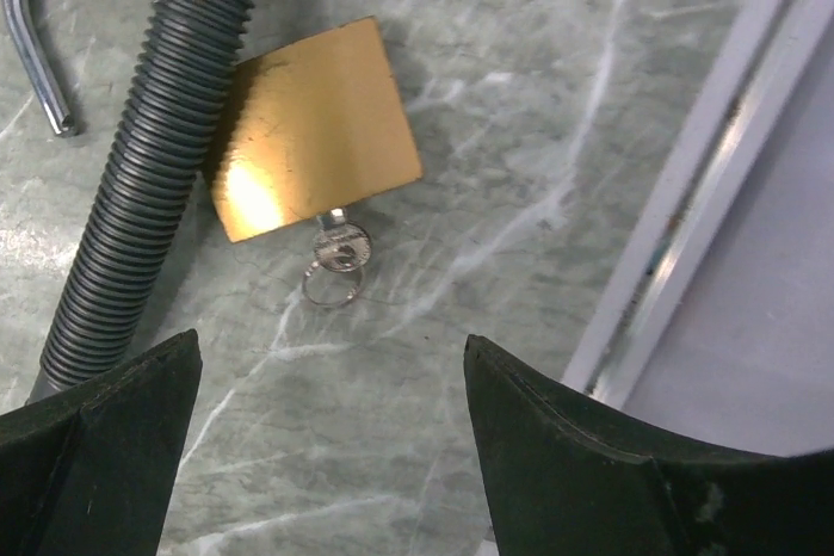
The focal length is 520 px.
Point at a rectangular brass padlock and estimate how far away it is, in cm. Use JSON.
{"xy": [313, 149], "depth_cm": 15.6}
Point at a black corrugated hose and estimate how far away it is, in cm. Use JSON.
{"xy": [197, 29], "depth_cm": 13.1}
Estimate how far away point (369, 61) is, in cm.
15.1
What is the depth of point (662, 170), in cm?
17.5
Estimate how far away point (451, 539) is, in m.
0.22
